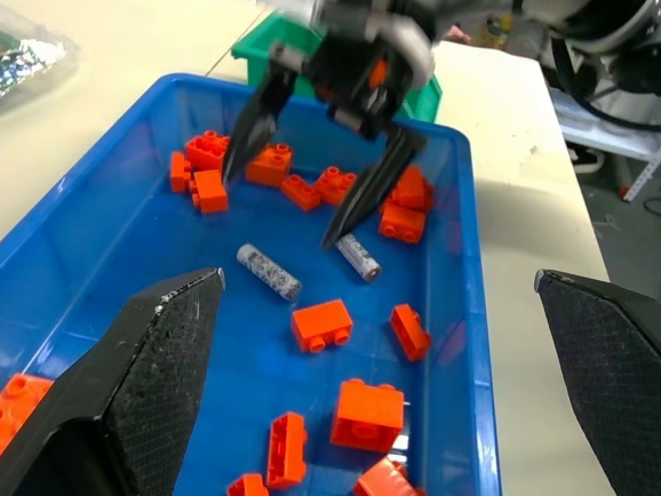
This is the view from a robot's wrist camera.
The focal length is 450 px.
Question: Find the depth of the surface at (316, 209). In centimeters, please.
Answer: 33.6 cm

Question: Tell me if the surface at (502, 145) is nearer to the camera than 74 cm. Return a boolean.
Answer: true

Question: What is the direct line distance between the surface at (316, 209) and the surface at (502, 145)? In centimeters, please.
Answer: 25.1 cm

